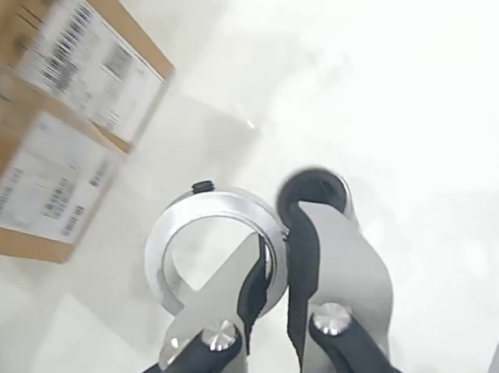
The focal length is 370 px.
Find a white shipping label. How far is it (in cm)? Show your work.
Location: (77, 61)
Opposite edges: (70, 106), (116, 32)
Size in pixels = √((116 - 70)² + (106 - 32)²) = 87 px
Real size ≈ 7.3 cm
Distance from the camera = focal length · real size / size in pixels = 370 · 7.3 / 87 = 31.0 cm
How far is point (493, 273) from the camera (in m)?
0.267
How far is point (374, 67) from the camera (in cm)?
32.1
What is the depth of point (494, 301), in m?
0.264
